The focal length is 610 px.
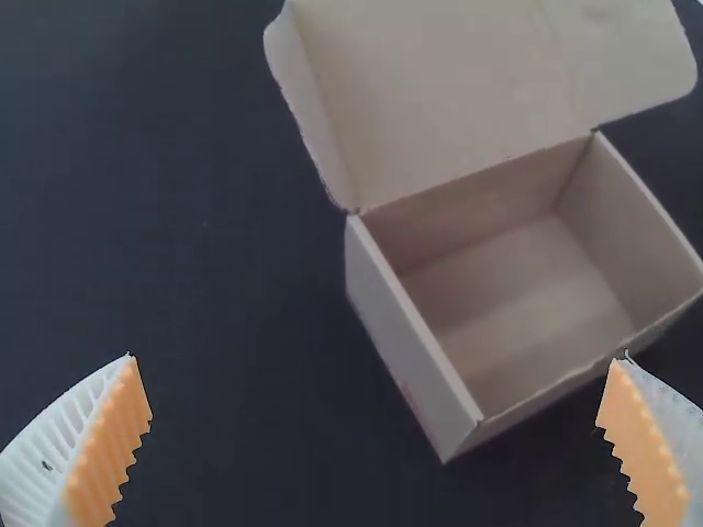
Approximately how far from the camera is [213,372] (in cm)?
35.2

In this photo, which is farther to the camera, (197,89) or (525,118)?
(197,89)

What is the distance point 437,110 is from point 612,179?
0.417 ft

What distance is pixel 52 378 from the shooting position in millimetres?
337

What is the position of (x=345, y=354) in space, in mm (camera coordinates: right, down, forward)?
(-20, 48, 366)

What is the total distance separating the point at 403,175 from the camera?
31.7 cm

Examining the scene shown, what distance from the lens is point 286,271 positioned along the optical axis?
0.39 metres

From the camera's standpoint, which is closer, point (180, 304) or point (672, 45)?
point (672, 45)

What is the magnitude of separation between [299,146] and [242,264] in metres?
0.11

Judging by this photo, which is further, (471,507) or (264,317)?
(264,317)

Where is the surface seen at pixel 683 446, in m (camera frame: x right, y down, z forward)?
(0.056, 0.031, 0.094)

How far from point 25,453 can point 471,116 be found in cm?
29.4

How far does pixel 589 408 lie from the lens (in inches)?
14.07

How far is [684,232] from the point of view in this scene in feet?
1.44

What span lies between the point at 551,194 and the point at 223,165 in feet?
0.79

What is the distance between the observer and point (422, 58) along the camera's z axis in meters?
0.32

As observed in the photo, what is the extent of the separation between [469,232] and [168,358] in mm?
209

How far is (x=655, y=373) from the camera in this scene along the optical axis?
0.37m

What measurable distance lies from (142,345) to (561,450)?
0.884 feet

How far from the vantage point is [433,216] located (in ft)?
1.16

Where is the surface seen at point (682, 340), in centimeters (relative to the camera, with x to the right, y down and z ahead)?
(22.0, 4.8, 38.7)

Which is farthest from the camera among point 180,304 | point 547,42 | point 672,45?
point 180,304

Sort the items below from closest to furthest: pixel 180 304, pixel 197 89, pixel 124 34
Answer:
pixel 180 304
pixel 197 89
pixel 124 34
